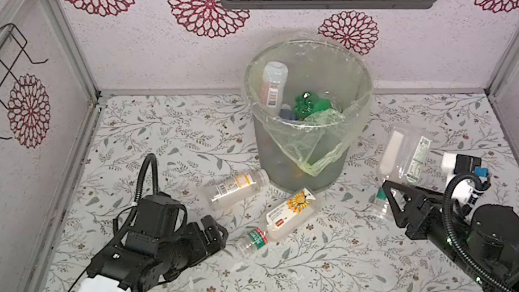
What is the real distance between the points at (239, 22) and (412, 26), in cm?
46.0
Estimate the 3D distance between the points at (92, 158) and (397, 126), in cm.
81.7
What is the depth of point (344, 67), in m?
0.934
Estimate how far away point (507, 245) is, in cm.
50.9
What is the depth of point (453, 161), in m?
0.625
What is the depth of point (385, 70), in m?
1.235
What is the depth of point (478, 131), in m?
1.150
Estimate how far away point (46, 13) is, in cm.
103.5
